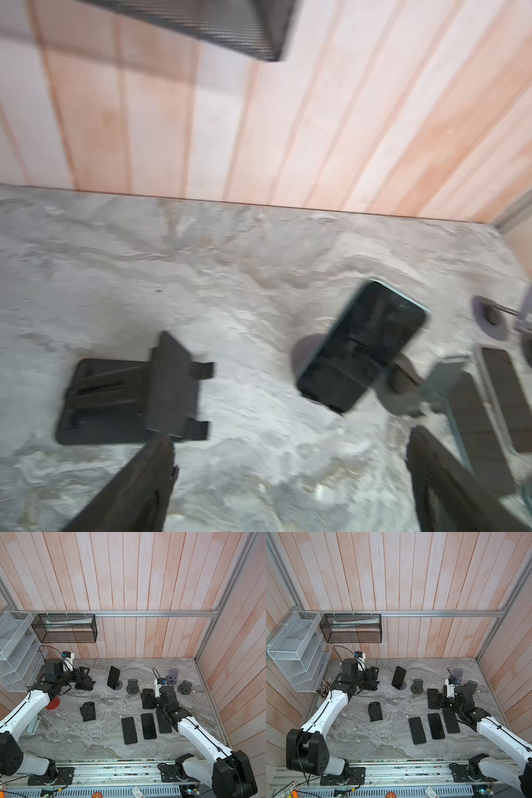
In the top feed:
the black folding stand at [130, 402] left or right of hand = left
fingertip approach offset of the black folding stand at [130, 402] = 0.11 metres
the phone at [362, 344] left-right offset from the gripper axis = 0.07 metres right
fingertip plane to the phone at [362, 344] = 0.17 metres
